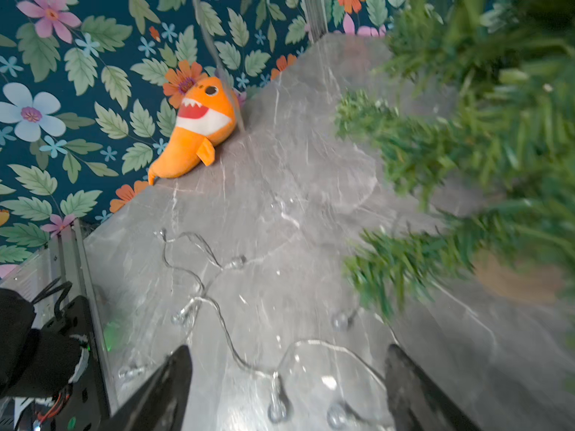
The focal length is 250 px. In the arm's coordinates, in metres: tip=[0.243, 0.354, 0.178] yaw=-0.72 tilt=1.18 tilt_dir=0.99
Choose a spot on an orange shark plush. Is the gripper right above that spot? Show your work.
Orange shark plush: pixel (206, 121)
Where the gripper would land: (345, 403)
Gap right in the image ≈ -0.168 m
Gap up in the image ≈ 0.378 m
Image right, in the arm's axes = (cos(yaw), sin(yaw)) = (cos(-0.72), sin(-0.72)) = (0.752, -0.659)
Image up, in the arm's axes = (-sin(yaw), cos(yaw)) = (0.659, 0.752)
Move = gap right * image right + gap up * image up = -0.168 * (0.752, -0.659) + 0.378 * (0.659, 0.752) = (0.123, 0.395) m
Goal = tip + move = (0.243, 0.354) + (0.123, 0.395) = (0.366, 0.749) m
Distance to move = sqrt(0.123^2 + 0.395^2) = 0.414 m
Lined up (within 0.02 m)? 0.414 >= 0.02, so no
